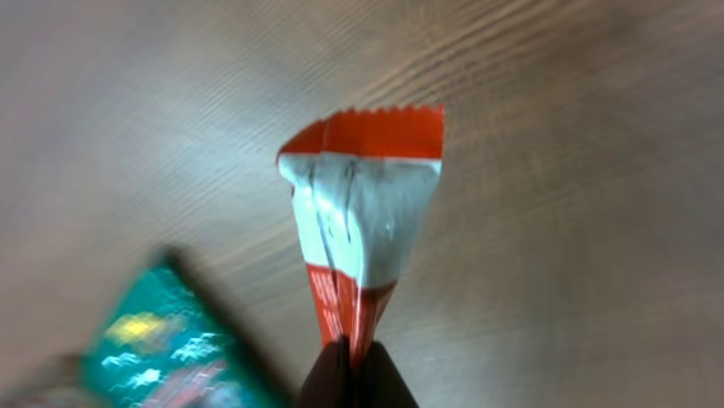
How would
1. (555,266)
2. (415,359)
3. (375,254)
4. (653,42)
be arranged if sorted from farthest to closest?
1. (415,359)
2. (555,266)
3. (653,42)
4. (375,254)

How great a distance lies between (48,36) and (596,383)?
287 millimetres

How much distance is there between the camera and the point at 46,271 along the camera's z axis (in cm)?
26.7

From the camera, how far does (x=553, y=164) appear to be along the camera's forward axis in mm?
133

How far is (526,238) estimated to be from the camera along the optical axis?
5.66 inches

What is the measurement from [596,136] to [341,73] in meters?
0.087

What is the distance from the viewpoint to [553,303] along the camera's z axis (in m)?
0.147

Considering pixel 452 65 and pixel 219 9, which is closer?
pixel 452 65

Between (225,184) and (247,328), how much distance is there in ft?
0.250

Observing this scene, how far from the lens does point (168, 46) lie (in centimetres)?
17.5

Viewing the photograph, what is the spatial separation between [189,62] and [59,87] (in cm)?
9.0

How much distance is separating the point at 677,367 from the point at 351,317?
0.404ft

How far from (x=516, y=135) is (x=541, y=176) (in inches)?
0.62

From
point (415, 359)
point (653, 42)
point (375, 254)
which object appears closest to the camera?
point (375, 254)

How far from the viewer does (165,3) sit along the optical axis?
0.553 ft

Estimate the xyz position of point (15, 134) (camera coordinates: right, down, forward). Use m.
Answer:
(-0.200, -0.040, 0.233)

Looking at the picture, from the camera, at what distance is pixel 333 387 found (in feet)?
0.227

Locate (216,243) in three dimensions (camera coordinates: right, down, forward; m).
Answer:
(-0.071, 0.019, 0.200)

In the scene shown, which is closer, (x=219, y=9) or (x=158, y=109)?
(x=219, y=9)

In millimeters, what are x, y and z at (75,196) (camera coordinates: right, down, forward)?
(-163, -4, 230)

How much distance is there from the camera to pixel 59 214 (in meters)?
0.242

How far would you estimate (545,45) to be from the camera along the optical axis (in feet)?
0.407

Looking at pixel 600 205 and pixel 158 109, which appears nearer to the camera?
pixel 600 205
